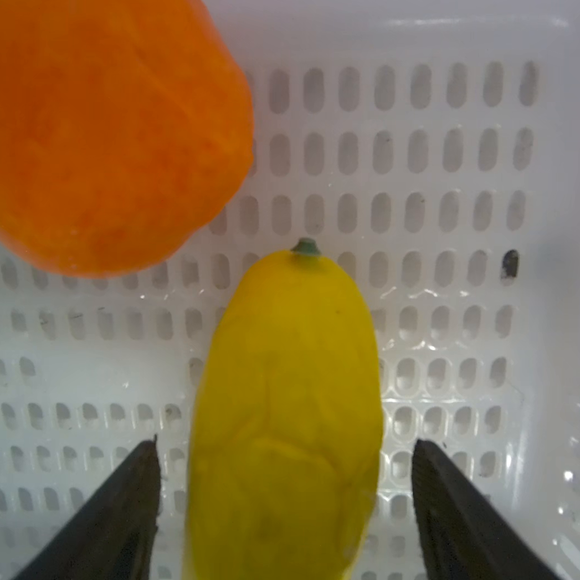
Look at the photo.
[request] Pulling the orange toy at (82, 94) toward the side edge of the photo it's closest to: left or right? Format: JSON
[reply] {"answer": "left"}
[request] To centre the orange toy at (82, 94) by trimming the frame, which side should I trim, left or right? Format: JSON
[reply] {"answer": "right"}
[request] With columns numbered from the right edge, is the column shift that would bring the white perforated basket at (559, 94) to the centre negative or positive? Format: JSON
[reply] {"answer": "positive"}
